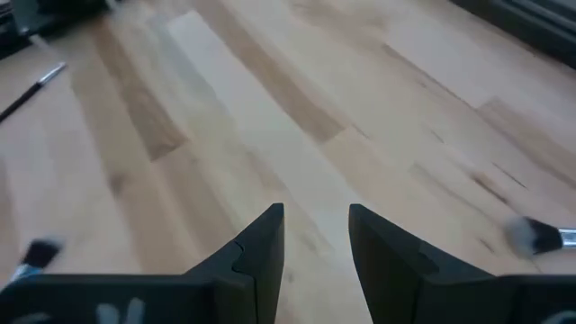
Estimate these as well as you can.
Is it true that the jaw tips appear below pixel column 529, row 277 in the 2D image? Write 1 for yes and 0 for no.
0
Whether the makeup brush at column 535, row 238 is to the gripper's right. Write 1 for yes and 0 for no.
1
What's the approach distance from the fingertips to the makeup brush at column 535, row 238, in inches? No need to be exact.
3
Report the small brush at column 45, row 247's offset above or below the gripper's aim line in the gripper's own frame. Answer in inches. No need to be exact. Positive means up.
-4
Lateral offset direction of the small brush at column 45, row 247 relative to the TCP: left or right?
left
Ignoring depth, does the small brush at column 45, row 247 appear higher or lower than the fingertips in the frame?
lower
